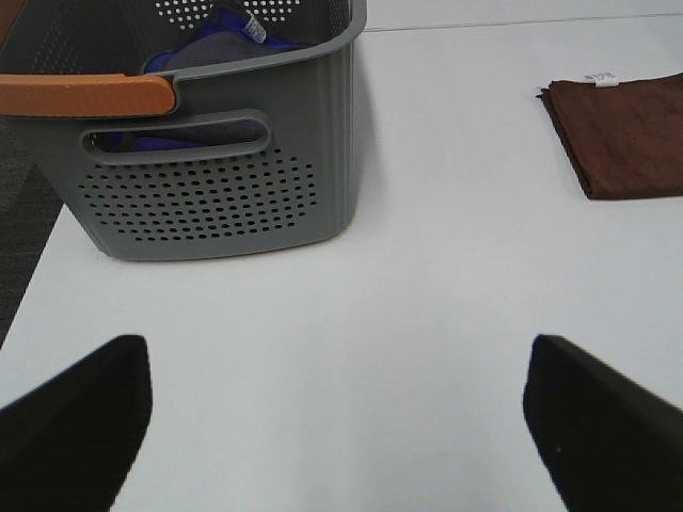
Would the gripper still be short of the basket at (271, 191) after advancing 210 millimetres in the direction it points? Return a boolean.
true
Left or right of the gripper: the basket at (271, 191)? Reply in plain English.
With the gripper as reference, the basket at (271, 191) sits to the left.
